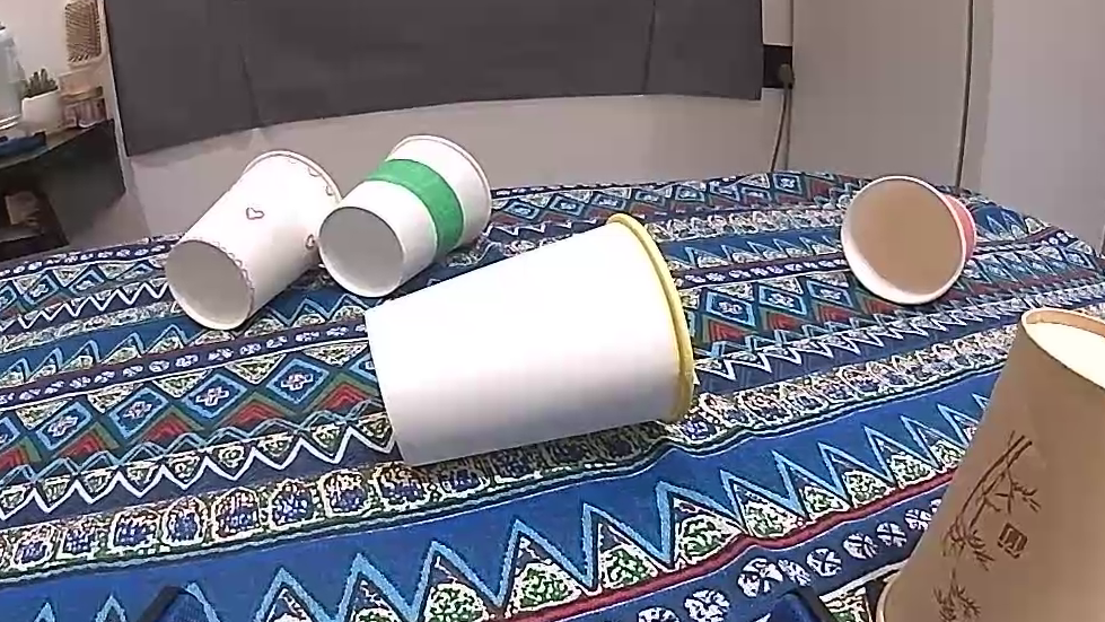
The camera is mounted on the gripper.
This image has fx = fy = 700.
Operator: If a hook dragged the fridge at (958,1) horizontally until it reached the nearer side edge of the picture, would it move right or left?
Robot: right
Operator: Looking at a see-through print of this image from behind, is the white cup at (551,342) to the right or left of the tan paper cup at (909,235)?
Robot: right
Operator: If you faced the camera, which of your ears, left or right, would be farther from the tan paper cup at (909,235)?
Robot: right
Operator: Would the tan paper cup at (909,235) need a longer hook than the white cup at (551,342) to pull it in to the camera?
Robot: yes
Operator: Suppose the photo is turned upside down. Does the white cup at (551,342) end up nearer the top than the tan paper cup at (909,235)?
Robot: yes
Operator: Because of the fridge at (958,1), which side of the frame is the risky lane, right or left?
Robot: right
